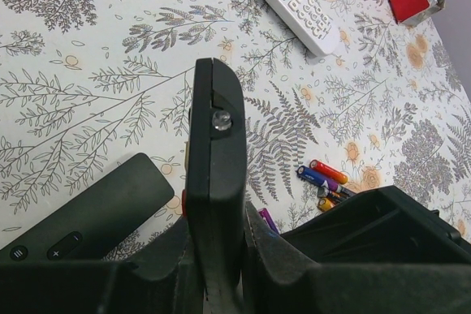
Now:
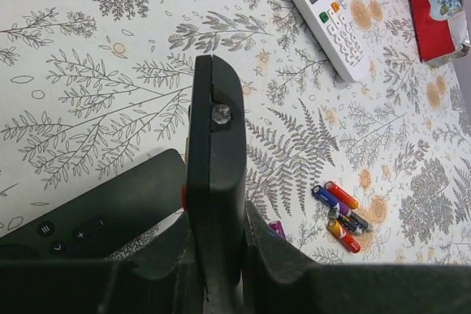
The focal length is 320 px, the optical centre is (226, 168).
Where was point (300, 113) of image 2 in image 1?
[274, 96]
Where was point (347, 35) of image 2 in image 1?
[310, 8]
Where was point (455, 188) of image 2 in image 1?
[450, 146]
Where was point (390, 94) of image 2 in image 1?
[367, 61]
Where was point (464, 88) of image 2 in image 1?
[446, 43]
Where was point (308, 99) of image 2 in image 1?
[280, 80]
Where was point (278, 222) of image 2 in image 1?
[265, 209]
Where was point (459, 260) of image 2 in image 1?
[464, 218]
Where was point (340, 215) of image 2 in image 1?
[330, 192]
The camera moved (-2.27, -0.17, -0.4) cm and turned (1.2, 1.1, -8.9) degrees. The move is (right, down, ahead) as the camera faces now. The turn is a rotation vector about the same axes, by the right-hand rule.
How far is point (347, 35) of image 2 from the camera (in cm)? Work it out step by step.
Match in image 1: (310, 8)
Lens distortion: small
Without the rotation = (310, 8) rotated by (-1.2, -1.1, 8.9) degrees = (326, 31)
Parallax in x = 326 - 347 = -21 px
Pixels from centre = 326 - 226 = 100 px
Depth = (focal length · move right - pixels from centre · move ahead) / parallax = (320 · (-2.27) - 100 · (-0.4)) / (-21) = (-726.4 - (-40)) / (-21) = -686.4 / (-21) = 32.7 cm
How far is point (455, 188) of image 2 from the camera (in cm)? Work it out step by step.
Match in image 1: (450, 146)
Lens distortion: small
Without the rotation = (450, 146) rotated by (-1.2, -1.1, 8.9) degrees = (441, 187)
Parallax in x = 441 - 455 = -14 px
Pixels from centre = 441 - 226 = 215 px
Depth = (focal length · move right - pixels from centre · move ahead) / parallax = (320 · (-2.27) - 215 · (-0.4)) / (-14) = (-726.4 - (-86)) / (-14) = -640.4 / (-14) = 45.7 cm
